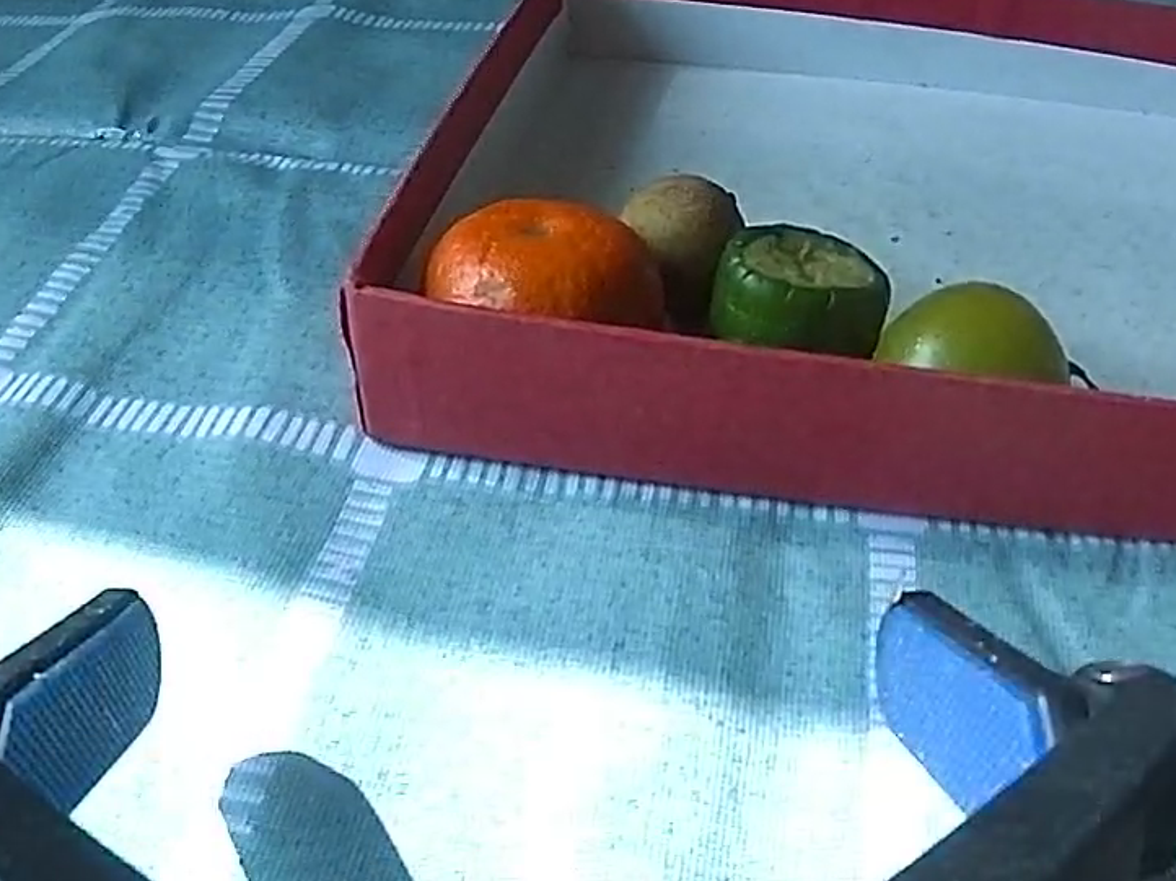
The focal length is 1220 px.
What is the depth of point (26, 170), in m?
0.306
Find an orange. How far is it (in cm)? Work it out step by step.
Position in the image: (510, 256)
Endpoints: (436, 244), (659, 270)
Size in the image = sqrt((659 - 436)^2 + (270 - 244)^2) = 225 px
Physical size ≈ 3.9 cm
Depth = focal length * physical size / size in the image = 1220 * 3.9 / 225 = 21.1 cm
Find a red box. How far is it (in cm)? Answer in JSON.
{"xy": [1007, 101], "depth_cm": 32.6}
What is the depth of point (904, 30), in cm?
33.2
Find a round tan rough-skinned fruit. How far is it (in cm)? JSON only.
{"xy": [681, 212], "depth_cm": 22.8}
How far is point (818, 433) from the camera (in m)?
0.190
